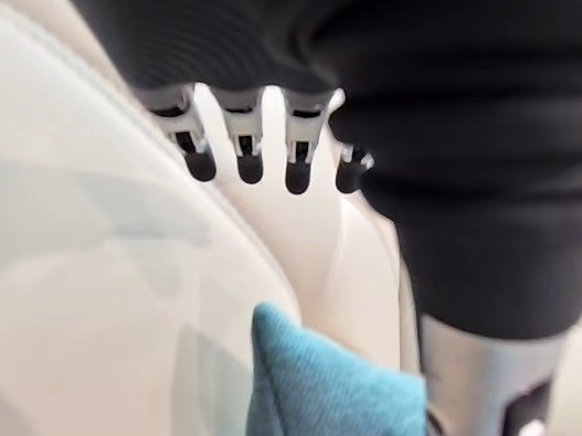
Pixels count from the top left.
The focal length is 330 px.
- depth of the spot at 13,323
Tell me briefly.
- The depth is 3.3 in.
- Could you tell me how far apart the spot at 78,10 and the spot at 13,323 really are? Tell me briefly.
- Roughly 3.0 in.
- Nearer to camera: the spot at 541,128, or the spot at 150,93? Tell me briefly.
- Should be the spot at 541,128.
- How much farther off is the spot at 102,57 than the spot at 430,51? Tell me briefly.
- 3.4 in farther.
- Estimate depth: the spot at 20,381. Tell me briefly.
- 3.3 in or so.
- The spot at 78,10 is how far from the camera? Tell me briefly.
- I'd estimate 2.4 in.
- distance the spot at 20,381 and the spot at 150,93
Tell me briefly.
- 3.1 in or so.
